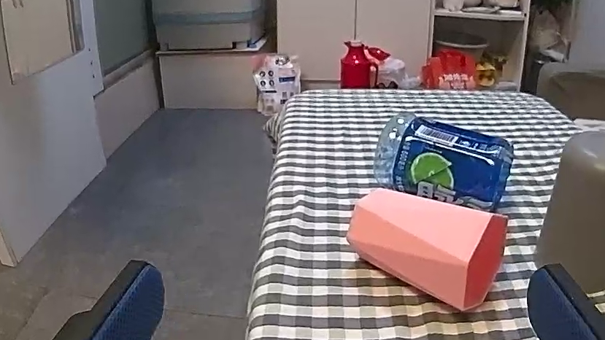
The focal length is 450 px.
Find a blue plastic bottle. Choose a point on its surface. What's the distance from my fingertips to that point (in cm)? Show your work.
Where the fingertips would meet: pixel (343, 256), depth ~ 13.1 cm
Blue plastic bottle: pixel (427, 157), depth ~ 36.8 cm
Ahead = object depth - fingertip depth = 36.8 - 13.1 = 23.7 cm
Right of the fingertips ~ 6.8 cm
Down from the fingertips ~ -1.9 cm
Straight-line distance = sqrt(ahead**2 + right**2 + down**2) = sqrt(23.7**2 + 6.8**2 + (-1.9)**2) = 24.7 cm
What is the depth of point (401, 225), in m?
0.28
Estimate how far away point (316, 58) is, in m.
2.06
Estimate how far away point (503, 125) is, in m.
0.56
